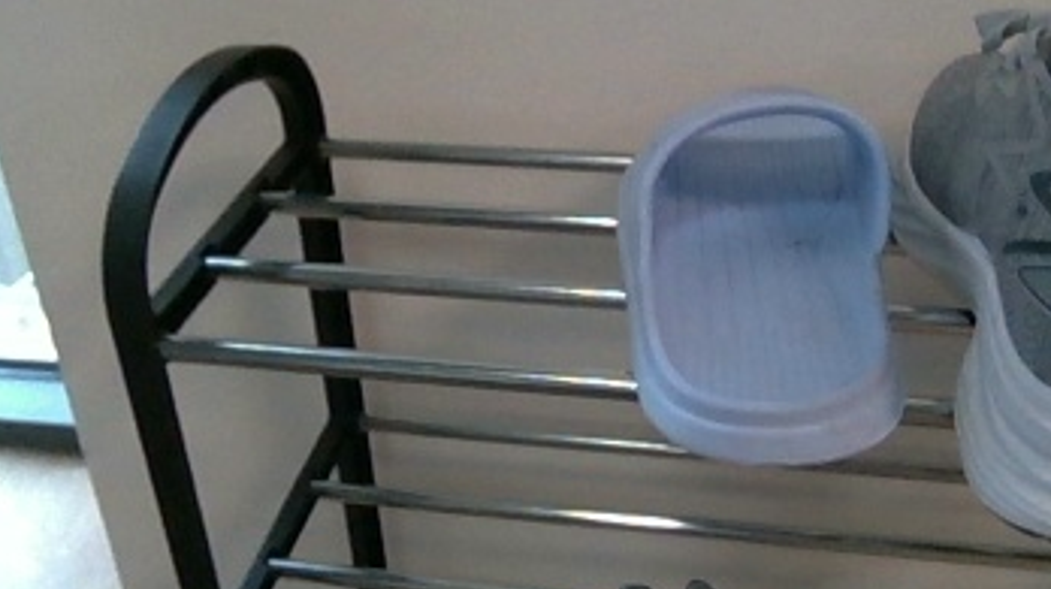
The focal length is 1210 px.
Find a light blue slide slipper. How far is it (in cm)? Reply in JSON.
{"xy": [756, 212], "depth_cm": 47.0}
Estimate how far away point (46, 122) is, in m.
0.62
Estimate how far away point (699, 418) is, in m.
0.36
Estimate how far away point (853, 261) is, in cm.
43.2
